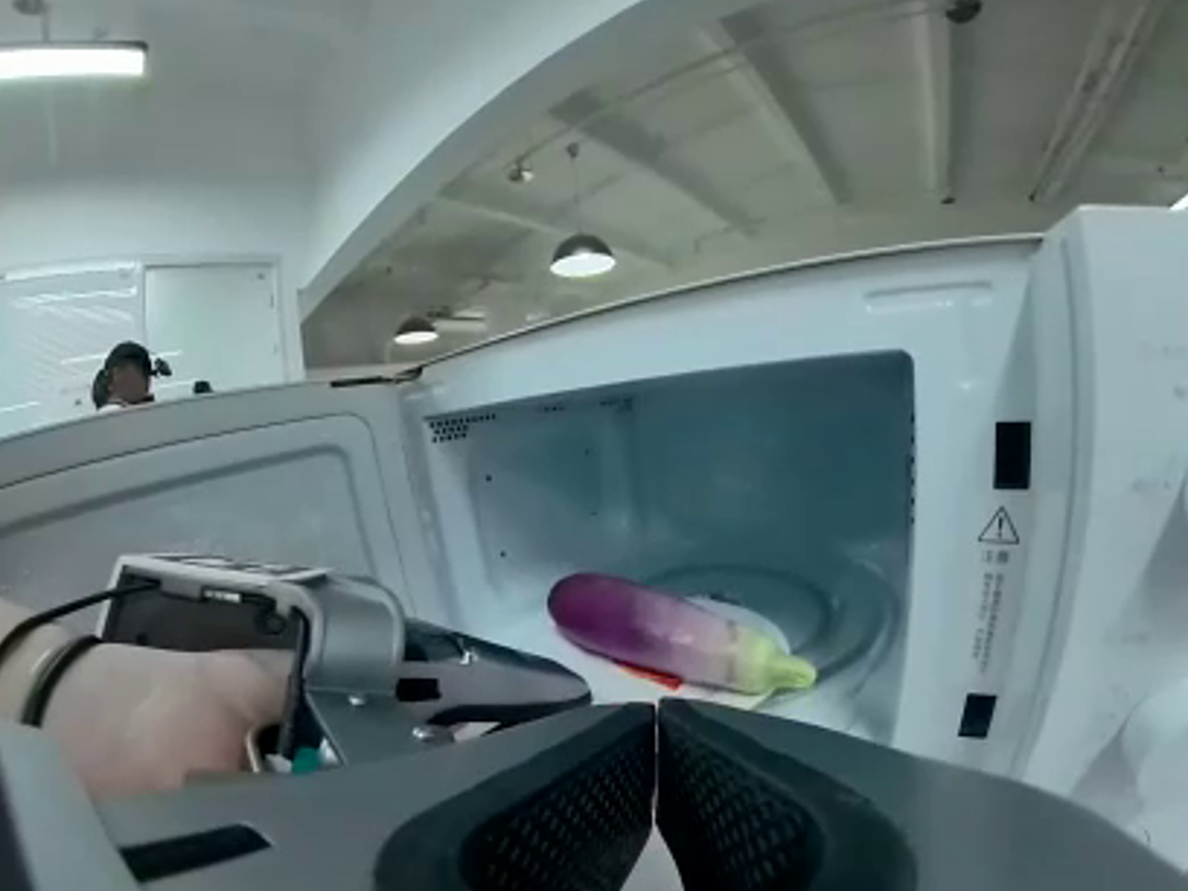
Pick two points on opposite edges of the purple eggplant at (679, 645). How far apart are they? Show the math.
Real size ~ 3.9 cm
Edge pixels: (671, 672), (693, 603)
Size in pixels = sqrt((693 - 671)**2 + (672 - 603)**2) = 72 px
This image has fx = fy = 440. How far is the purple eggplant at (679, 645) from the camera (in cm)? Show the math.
Depth = focal length * real size / size in pixels = 440 * 3.9 / 72 = 23.8 cm
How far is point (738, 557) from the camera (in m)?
0.458
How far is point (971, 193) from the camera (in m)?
3.546
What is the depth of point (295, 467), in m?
0.213
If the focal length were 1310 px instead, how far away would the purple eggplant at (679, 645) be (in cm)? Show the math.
Depth = focal length * real size / size in pixels = 1310 * 3.9 / 72 = 71.0 cm
